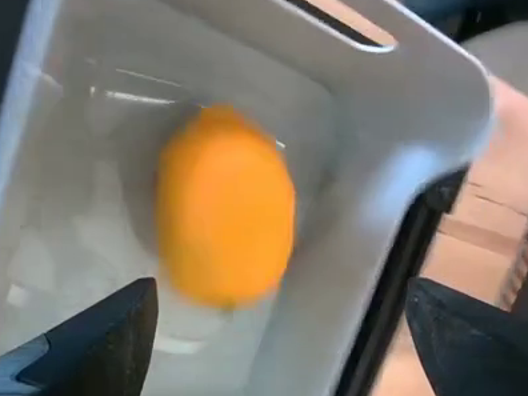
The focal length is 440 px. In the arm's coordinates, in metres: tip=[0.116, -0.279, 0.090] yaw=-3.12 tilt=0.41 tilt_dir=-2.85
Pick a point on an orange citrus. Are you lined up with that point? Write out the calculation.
Orange citrus: at (226, 224)
Where the gripper would land: (214, 239)
Error right in the picture ≈ 0.004 m
Error up in the picture ≈ 0.006 m
Picture right, in the arm's axes = (cos(yaw), sin(yaw)) = (cos(-3.12), sin(-3.12)) = (-1.000, -0.022)
Picture up, in the arm's axes = (-sin(yaw), cos(yaw)) = (0.022, -1.000)
Move = error right × picture right + error up × picture up = 0.004 × (-1.000, -0.022) + 0.006 × (0.022, -1.000) = (-0.004, -0.006) m
New position = tip + move = (0.116, -0.279) + (-0.004, -0.006) = (0.112, -0.285) m
Length of the move = √((-0.004)² + (-0.006)²) = 0.007 m
Lined up (within 0.02 m)? 0.007 < 0.02, so yes
